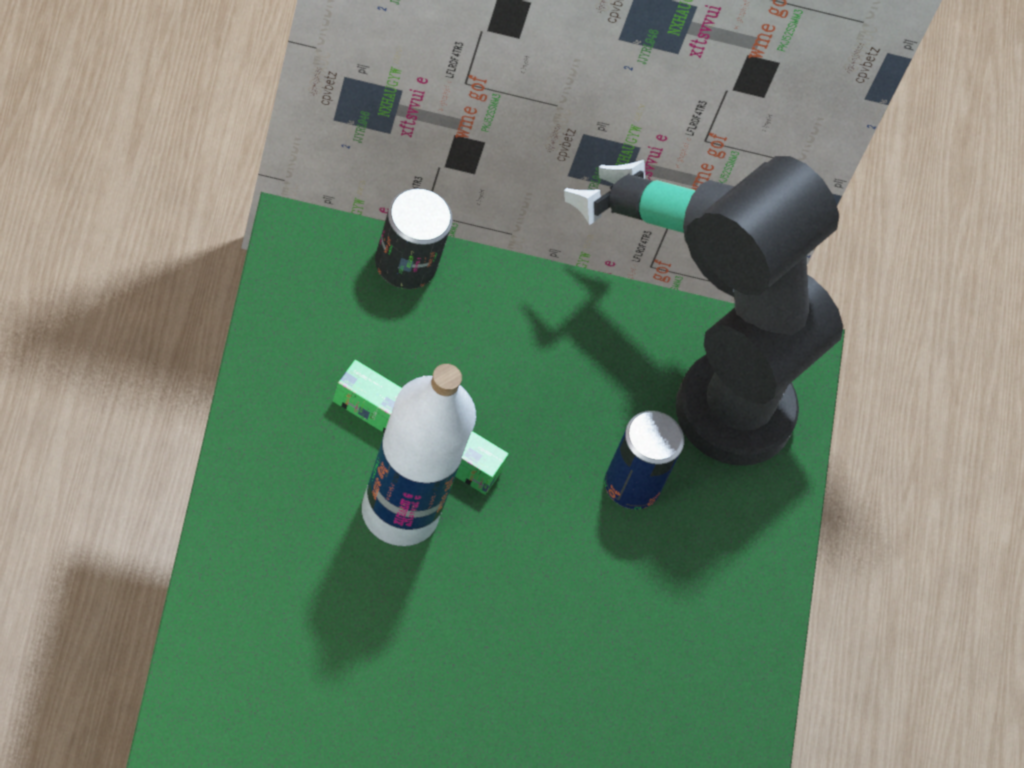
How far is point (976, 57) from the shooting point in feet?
16.53

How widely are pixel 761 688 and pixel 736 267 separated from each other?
48.3cm

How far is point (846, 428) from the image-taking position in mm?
4681

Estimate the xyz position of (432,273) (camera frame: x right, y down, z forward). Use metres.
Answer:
(-0.092, -0.128, 3.914)

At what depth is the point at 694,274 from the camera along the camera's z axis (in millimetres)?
4520

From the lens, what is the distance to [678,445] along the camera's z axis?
3748mm

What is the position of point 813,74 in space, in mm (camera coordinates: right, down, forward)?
(366, -376, 4101)

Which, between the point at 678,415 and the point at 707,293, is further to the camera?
the point at 707,293

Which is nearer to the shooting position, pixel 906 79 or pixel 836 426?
pixel 836 426

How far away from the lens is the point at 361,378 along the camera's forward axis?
380.3 cm

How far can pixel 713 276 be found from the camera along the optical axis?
374.2cm

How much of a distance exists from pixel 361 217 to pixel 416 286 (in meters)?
0.11

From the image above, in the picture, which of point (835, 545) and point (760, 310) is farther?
point (835, 545)

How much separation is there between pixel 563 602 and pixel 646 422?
22.1 centimetres

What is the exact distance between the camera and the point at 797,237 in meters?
3.61

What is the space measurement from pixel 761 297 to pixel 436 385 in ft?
1.30

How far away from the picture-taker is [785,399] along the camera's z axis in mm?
3906
